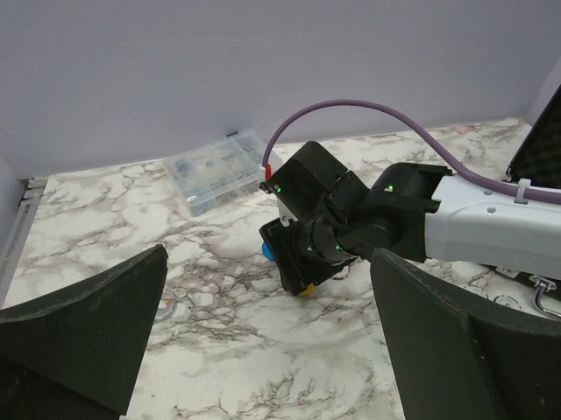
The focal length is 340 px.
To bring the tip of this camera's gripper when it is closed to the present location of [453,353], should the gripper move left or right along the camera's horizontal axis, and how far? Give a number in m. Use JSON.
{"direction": "right", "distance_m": 0.046}

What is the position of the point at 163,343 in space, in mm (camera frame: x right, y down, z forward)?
(-162, 176, 464)

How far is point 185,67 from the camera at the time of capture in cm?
60.4

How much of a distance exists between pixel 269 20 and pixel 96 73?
307 millimetres

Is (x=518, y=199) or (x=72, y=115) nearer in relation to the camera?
(x=518, y=199)

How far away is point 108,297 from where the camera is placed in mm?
101

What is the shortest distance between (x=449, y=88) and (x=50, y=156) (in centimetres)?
85.0

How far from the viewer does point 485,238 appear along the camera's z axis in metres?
0.25

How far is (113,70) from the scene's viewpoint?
0.58 m

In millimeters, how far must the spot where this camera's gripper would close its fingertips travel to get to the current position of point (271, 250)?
290

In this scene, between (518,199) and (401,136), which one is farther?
(401,136)

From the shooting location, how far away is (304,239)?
39.7 centimetres

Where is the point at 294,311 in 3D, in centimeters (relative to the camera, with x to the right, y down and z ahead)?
(1.8, 14.2, 49.9)

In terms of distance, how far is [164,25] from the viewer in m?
0.55

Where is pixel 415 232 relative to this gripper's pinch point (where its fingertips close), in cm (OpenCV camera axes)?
(11.3, -0.4, 12.4)

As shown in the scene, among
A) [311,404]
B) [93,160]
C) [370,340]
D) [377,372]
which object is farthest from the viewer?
[93,160]

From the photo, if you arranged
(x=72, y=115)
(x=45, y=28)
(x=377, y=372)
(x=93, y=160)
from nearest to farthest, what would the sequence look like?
(x=377, y=372) < (x=45, y=28) < (x=72, y=115) < (x=93, y=160)

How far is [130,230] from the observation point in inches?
23.45

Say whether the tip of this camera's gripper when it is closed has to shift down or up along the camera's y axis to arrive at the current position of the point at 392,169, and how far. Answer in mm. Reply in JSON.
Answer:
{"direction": "up", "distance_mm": 60}

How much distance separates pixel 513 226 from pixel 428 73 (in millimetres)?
596

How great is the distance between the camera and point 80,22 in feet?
1.70

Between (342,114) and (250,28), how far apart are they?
10.56 inches

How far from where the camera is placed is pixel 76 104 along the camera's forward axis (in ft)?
2.00

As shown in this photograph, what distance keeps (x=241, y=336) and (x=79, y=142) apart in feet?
1.63

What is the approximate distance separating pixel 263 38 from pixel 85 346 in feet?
2.00

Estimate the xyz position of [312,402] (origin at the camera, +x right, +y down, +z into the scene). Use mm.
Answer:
(36, 231, 418)

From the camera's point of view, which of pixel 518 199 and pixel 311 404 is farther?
pixel 311 404
